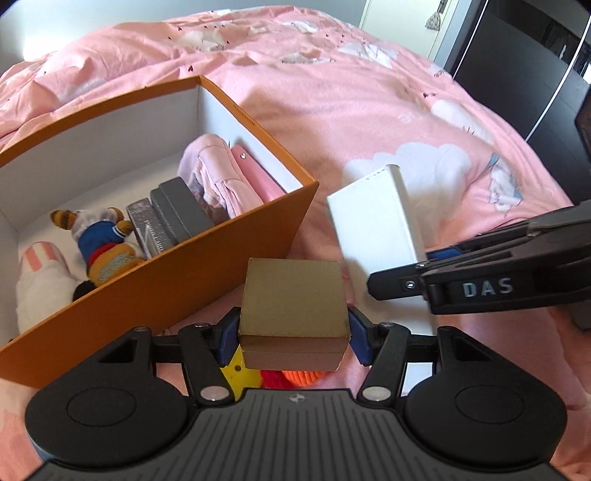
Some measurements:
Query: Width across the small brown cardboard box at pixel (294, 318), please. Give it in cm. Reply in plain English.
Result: Around 5.3 cm across.
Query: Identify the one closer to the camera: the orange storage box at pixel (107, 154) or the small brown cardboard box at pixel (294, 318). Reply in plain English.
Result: Looks like the small brown cardboard box.
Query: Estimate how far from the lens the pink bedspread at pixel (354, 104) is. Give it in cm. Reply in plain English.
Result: Roughly 30.2 cm from the viewpoint.
